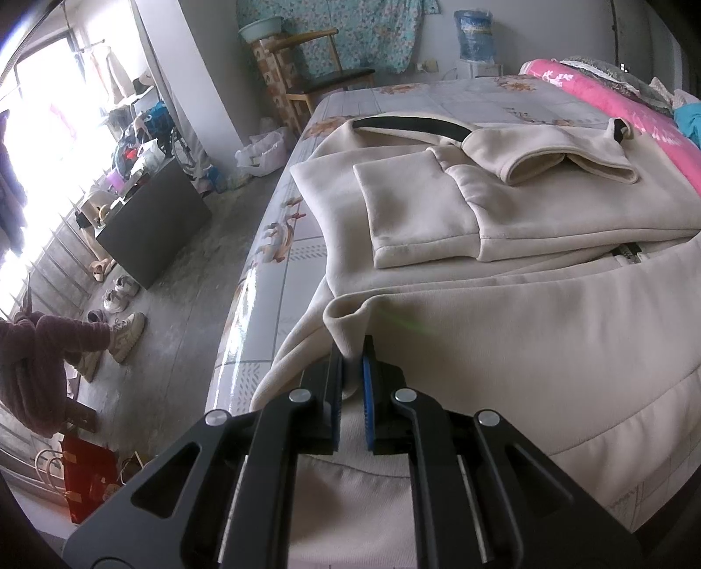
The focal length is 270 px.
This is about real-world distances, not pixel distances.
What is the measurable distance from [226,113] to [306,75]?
66.5 cm

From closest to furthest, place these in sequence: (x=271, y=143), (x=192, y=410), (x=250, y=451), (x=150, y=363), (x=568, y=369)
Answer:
(x=250, y=451) < (x=568, y=369) < (x=192, y=410) < (x=150, y=363) < (x=271, y=143)

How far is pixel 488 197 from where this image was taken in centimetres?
15.3

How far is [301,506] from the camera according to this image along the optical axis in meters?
0.086

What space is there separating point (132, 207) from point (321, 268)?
4.028 ft

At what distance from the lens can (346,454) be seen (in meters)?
0.099

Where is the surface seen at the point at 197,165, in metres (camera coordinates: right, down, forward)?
(-1.011, -0.744, 1.440)

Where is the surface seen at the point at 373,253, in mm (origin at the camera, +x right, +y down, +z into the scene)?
(12, -15, 156)

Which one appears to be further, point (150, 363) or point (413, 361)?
point (150, 363)

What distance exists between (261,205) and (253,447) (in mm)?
1269

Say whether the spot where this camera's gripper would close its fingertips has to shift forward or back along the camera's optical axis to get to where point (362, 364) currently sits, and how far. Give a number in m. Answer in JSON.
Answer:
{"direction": "back", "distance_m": 0.030}

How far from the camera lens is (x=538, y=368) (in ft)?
0.323

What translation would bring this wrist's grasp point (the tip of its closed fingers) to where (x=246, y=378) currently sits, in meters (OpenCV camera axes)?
(-0.062, 0.024, 0.011)

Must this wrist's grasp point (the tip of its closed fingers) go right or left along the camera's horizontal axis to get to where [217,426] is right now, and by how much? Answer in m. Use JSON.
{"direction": "left", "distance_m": 0.037}

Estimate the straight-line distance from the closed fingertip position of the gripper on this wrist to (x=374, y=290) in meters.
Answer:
0.031

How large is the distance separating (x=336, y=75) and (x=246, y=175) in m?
0.759

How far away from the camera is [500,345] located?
0.360 ft

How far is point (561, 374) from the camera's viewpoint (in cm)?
9.3

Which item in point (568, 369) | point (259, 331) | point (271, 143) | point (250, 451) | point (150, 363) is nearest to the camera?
point (250, 451)

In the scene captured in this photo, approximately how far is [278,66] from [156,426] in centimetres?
190.3

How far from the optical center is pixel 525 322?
11.1cm

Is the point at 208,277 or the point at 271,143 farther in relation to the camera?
the point at 271,143

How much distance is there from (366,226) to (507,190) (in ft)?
0.354

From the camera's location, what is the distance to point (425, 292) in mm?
127

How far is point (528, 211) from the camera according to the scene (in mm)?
150

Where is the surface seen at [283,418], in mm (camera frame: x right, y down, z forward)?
(-19, 39, 66)

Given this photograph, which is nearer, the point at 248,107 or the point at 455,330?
the point at 455,330
